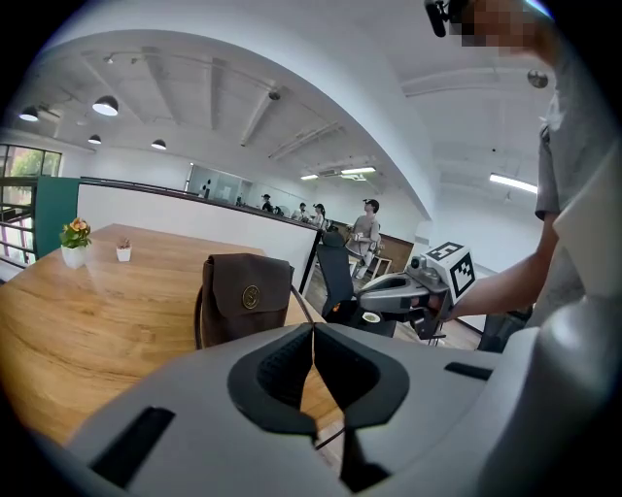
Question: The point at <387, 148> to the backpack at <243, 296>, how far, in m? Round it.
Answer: Close to 2.08 m.

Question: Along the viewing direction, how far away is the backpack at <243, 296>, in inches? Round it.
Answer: Approximately 9 in.

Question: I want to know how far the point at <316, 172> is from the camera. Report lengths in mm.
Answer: 5134 mm.

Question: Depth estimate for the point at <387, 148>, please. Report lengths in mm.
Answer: Looks like 1460 mm.

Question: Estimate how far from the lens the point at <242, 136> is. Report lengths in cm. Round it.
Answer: Roughly 424 cm from the viewpoint.

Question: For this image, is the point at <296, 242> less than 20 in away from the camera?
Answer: no

